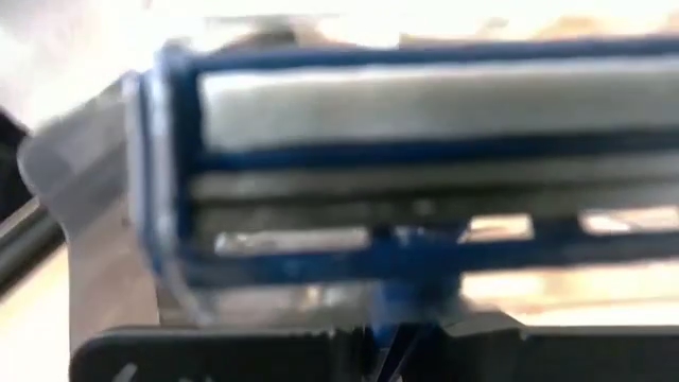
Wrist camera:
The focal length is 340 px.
**what depth is point column 20, row 274 at
Use cm.**
19.5 centimetres

**Estimate how far point column 20, row 274 lies from point column 21, row 265 in the physical scene. Use cm.**
0.6 centimetres

**Farther one, point column 71, row 137 or point column 98, row 207?**
Point column 98, row 207

**Point column 21, row 265 — depth? Use cm.**
19.3 centimetres

**Does point column 98, row 142 lie farther from the camera than point column 613, row 331?**
Yes

**Tell me how far into the scene point column 139, row 358 sits, measured from the camera. Use cm.**
3.6 centimetres

